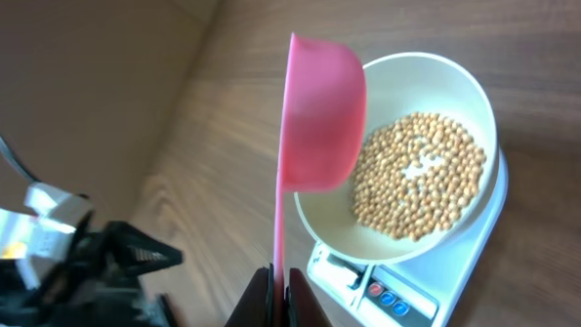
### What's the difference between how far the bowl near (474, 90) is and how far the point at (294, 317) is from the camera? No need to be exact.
15 centimeters farther.

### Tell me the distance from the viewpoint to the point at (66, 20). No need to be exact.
71 centimeters from the camera.

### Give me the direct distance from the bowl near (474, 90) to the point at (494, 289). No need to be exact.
roughly 16 centimeters

